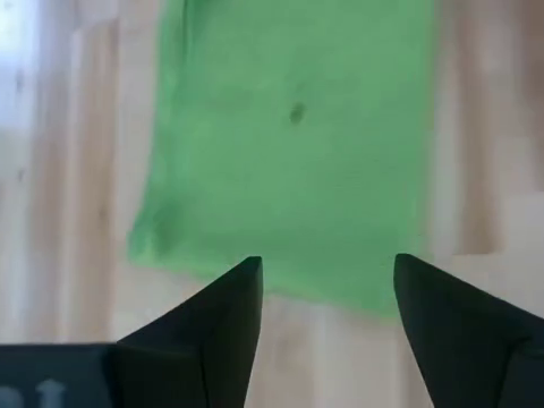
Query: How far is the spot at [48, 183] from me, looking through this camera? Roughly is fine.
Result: about 27 centimeters
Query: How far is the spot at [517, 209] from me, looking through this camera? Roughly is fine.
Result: about 15 centimeters
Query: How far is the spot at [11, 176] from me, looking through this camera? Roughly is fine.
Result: about 28 centimeters
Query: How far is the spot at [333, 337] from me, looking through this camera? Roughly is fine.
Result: about 17 centimeters
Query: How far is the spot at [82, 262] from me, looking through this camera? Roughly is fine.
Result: about 24 centimeters
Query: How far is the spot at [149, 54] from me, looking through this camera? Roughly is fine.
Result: about 24 centimeters
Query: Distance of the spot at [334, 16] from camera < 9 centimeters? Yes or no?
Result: no
